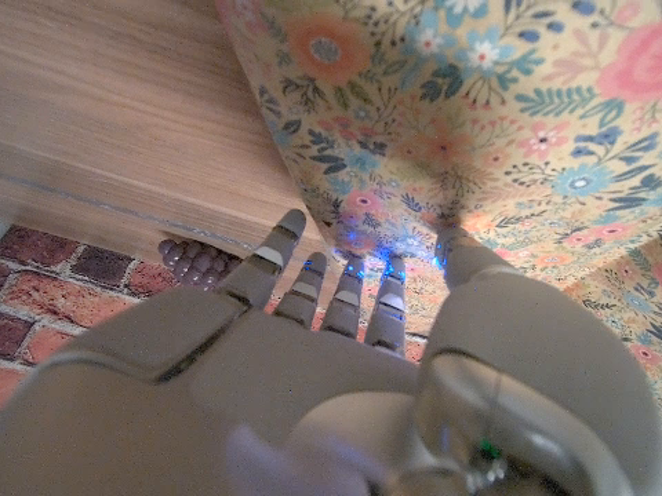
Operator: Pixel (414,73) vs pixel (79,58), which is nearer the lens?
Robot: pixel (414,73)
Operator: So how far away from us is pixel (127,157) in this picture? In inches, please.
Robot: 9.9
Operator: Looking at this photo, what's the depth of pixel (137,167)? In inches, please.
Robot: 10.4
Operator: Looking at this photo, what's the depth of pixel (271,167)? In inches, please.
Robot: 8.2
